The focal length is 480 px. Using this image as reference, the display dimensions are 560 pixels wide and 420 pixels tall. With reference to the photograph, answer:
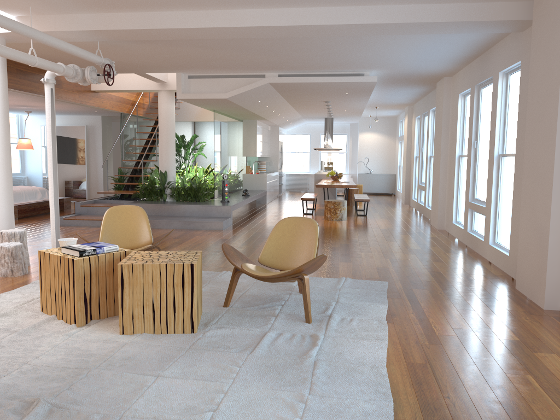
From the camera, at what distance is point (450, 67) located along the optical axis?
25.0 feet

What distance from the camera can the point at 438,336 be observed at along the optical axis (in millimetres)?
3509

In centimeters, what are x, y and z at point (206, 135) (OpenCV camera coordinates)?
(-211, -215, 1400)

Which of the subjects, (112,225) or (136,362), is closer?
(136,362)

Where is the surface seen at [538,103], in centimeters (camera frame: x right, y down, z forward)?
(233, -96, 437)

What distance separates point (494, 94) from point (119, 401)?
5.57 m

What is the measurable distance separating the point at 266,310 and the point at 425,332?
1.25 meters

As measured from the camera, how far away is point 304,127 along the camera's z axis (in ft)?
59.1

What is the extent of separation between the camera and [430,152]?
10653 millimetres

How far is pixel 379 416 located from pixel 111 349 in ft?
5.87

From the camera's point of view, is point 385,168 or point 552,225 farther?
point 385,168

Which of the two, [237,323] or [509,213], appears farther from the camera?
[509,213]

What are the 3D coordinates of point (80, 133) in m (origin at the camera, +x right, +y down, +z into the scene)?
(-5.43, -2.07, 13.17)

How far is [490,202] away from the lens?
6.12 meters

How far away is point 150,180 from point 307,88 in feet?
12.1

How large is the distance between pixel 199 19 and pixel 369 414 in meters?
4.24

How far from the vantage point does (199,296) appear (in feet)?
12.3

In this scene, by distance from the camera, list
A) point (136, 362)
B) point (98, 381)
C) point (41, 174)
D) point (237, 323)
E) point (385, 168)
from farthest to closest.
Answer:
point (385, 168) → point (41, 174) → point (237, 323) → point (136, 362) → point (98, 381)

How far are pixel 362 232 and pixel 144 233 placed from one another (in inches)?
167

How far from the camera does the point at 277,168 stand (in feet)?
51.5

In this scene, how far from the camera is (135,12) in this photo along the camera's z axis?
5.17 meters

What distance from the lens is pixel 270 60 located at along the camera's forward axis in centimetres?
724

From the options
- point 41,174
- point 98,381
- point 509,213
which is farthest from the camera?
point 41,174
